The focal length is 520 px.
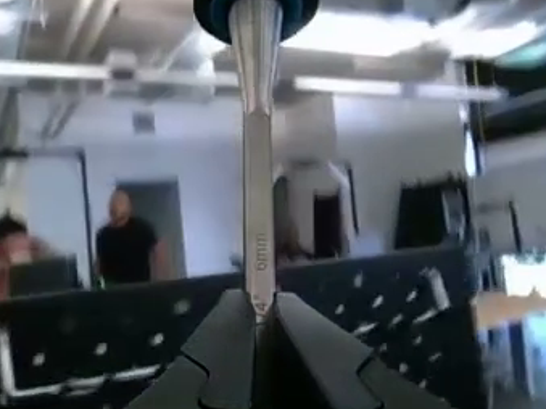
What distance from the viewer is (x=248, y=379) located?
2.67 inches

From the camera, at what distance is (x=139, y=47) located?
3.798 metres

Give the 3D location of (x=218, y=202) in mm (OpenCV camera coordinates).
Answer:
(-514, -20, 4748)

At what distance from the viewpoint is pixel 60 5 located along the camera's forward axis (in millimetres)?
3155

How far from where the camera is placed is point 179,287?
237 millimetres

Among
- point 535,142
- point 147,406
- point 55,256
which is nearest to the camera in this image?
point 147,406

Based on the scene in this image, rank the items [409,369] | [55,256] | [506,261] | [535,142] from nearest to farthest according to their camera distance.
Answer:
[409,369] < [55,256] < [506,261] < [535,142]

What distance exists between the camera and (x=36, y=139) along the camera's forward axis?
4178mm

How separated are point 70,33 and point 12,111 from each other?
1088mm

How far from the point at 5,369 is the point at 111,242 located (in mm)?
3303

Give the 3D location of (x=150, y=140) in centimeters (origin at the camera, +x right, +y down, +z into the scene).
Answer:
(-110.5, -56.8, 460.0)

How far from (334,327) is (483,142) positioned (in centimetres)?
581.4

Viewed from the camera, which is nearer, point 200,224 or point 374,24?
point 374,24

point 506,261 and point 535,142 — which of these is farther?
point 535,142

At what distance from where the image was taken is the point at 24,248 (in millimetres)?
2580

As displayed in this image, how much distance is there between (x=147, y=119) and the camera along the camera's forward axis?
460.6 centimetres

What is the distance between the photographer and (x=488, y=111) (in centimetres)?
548.2

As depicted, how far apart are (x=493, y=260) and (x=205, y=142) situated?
106.21 inches

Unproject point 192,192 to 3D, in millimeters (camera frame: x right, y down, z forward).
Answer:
(-740, -108, 4677)

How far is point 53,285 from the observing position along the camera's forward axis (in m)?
2.344

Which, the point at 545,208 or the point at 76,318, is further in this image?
the point at 545,208

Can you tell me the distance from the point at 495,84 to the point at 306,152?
2058mm

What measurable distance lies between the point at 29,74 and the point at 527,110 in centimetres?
452.8
